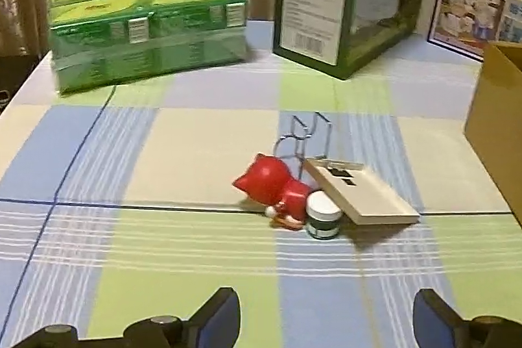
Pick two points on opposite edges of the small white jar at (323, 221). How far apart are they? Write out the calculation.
Real span: about 4.1 cm
Opposite edges: (322, 240), (325, 193)
Apparent span = sqrt((325 - 322)^2 + (240 - 193)^2) = 47 px
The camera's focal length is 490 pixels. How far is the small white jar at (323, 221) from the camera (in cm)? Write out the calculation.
Distance = focal length * real span / apparent span = 490 * 4.1 / 47 = 42.7 cm
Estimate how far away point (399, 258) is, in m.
0.420
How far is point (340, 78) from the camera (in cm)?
65.4
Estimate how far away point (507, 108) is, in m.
0.478
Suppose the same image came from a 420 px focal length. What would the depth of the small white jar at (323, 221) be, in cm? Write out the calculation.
Distance = focal length * real span / apparent span = 420 * 4.1 / 47 = 36.6 cm
